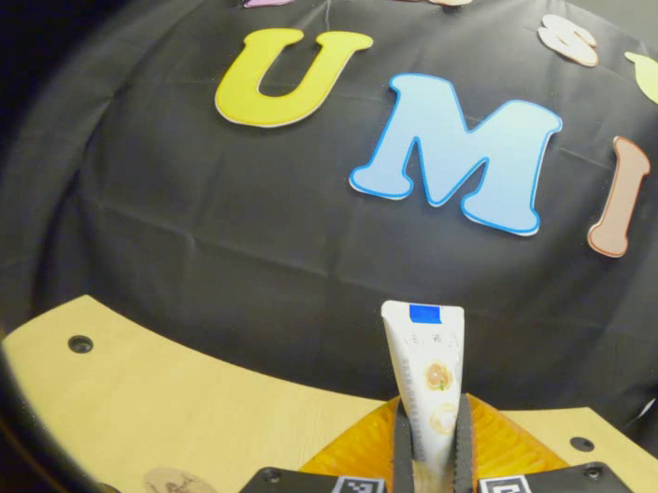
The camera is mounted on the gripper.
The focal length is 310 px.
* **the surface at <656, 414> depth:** 0.326 m
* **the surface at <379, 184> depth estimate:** 0.597 m
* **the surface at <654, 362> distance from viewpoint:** 0.444 m
